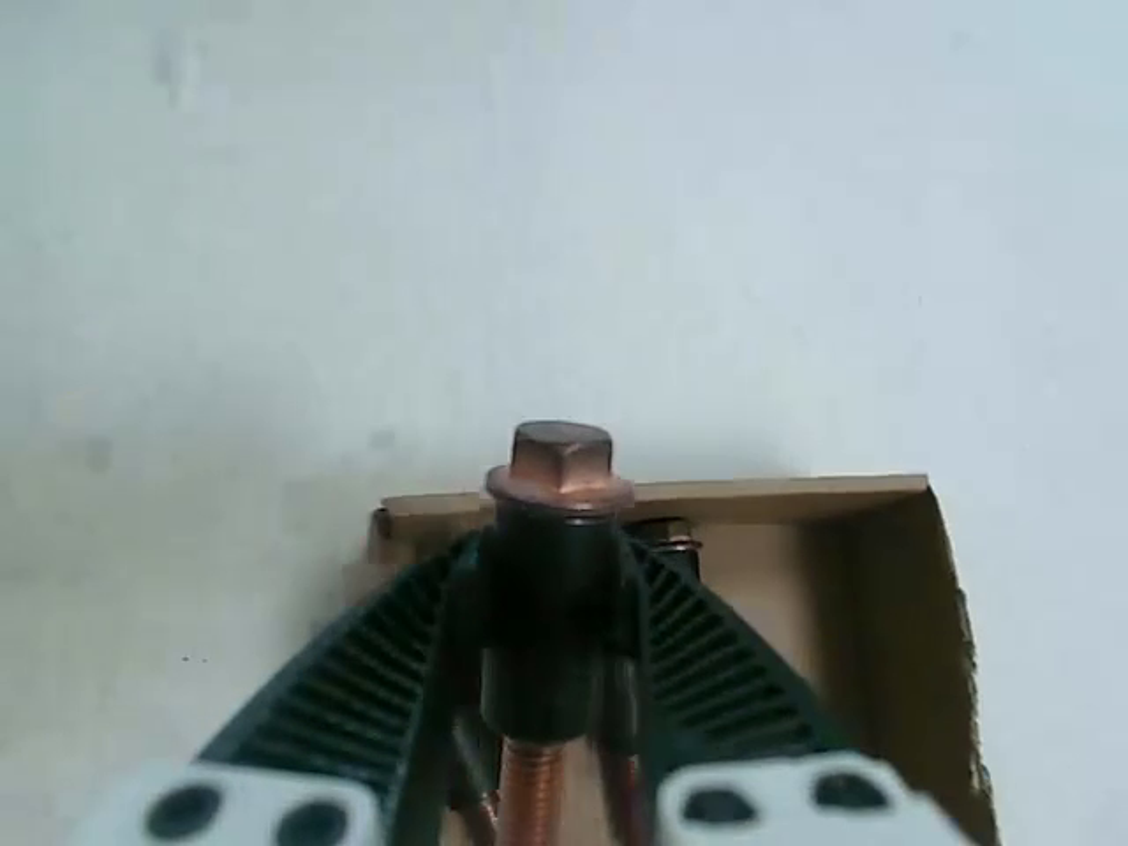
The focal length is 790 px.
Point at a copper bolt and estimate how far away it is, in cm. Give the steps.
Pixel: (531, 767)
Edges: (502, 792), (561, 796)
Size in the image = √((561 − 502)² + (796 − 792)²) = 59 px
Actual size ≈ 1.0 cm
Distance from the camera = focal length × actual size ÷ size in the image = 790 × 1.0 ÷ 59 = 13.4 cm
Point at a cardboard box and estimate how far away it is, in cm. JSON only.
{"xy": [836, 564], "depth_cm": 26.6}
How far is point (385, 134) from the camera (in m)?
0.276
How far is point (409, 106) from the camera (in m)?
0.281
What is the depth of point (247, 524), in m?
0.235
